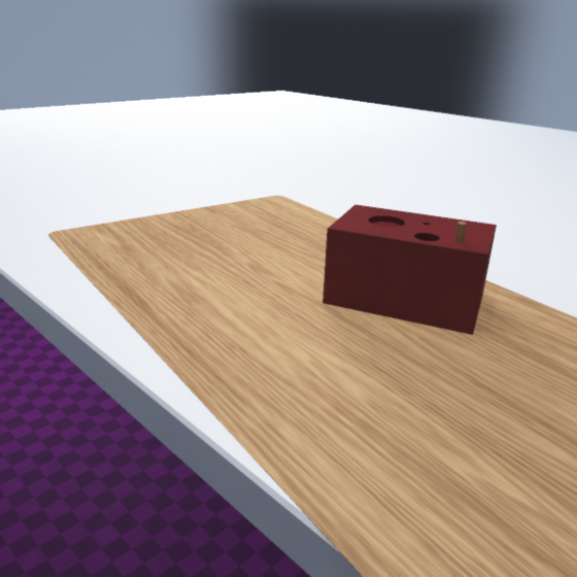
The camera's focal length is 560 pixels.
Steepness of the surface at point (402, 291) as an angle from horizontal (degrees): 90°
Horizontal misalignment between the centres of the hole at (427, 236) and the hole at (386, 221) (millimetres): 37 millimetres
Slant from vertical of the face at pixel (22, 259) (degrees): 90°
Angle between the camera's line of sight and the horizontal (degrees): 25°
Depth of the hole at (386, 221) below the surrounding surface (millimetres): 4 millimetres
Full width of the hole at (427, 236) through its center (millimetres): 16 millimetres
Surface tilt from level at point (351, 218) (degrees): 0°
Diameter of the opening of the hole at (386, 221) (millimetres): 25 millimetres
